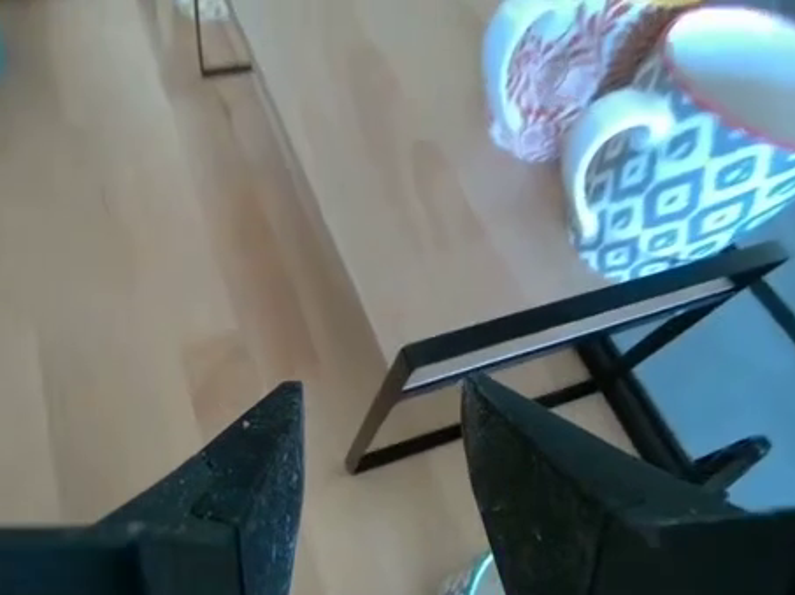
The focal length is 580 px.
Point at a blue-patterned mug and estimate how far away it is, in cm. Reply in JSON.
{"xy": [746, 113], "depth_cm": 21.8}
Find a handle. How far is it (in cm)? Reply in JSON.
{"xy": [632, 107], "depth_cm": 21.9}
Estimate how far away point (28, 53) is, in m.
0.54
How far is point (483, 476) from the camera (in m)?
0.10
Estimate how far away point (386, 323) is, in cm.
26.3
